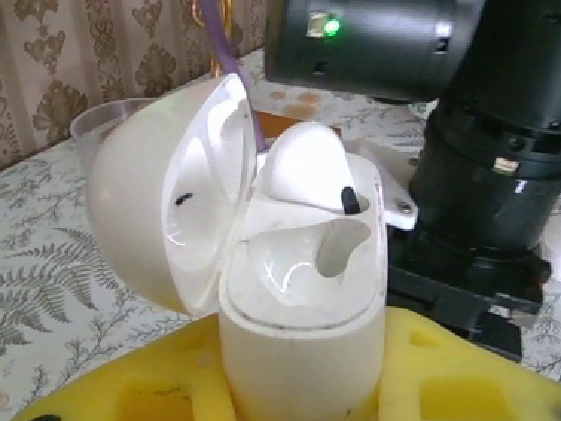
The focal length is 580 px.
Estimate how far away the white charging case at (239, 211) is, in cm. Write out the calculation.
Real size ≈ 4.4 cm
Edge pixels: (149, 106), (378, 374)
Size in pixels = √((378 − 149)² + (374 − 106)²) = 353 px
Distance from the camera = focal length × real size / size in pixels = 580 × 4.4 / 353 = 7.2 cm
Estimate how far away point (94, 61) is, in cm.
63.6
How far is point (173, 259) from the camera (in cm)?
6.5
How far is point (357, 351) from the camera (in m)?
0.064
